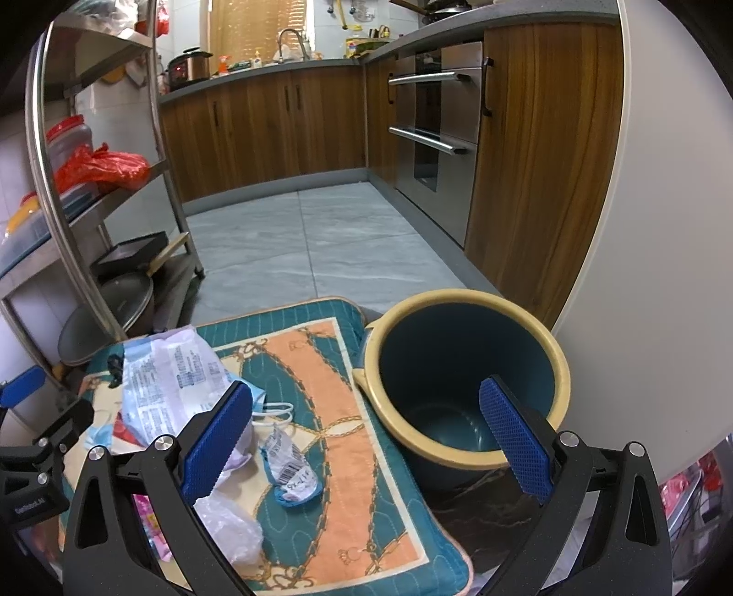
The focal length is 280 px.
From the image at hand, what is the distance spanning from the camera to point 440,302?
397mm

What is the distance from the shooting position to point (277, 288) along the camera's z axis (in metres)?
0.851

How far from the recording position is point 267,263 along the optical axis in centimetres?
96.4

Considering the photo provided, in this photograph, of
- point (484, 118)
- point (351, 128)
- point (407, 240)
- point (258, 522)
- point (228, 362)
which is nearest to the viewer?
point (258, 522)

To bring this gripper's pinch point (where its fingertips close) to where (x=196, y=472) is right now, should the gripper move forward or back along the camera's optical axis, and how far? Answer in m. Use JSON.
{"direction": "back", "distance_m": 0.071}

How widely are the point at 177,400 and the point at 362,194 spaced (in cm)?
143.6

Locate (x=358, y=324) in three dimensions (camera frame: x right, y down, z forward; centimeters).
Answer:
(-1.3, 3.1, 41.9)

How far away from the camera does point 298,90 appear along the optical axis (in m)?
1.168

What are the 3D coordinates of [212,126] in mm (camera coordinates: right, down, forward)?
(-850, -968, 1150)

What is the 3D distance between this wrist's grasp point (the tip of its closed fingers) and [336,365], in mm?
218

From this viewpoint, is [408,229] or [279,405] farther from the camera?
[408,229]

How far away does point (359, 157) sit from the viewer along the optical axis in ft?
5.023

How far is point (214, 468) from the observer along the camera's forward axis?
0.229 ft

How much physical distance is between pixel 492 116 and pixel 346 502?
2.419 ft

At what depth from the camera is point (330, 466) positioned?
0.245 metres

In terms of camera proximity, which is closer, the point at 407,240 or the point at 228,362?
the point at 228,362

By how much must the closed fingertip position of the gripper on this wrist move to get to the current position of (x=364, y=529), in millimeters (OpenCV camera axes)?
(-3, 167, 65)

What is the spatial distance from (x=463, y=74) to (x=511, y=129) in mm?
218

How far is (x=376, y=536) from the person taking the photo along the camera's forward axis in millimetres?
188

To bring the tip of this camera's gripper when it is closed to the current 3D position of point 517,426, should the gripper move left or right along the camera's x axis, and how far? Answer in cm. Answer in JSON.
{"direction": "right", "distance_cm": 4.7}

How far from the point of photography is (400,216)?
4.026 feet

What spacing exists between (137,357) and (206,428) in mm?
249

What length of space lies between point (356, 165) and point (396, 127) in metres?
0.581

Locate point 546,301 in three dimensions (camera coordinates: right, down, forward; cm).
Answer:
(36.7, -0.4, 49.4)

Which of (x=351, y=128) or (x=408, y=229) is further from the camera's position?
(x=351, y=128)

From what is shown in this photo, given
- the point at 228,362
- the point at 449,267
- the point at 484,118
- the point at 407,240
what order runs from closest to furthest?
the point at 228,362 < the point at 484,118 < the point at 449,267 < the point at 407,240

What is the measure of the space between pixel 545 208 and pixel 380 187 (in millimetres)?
1117
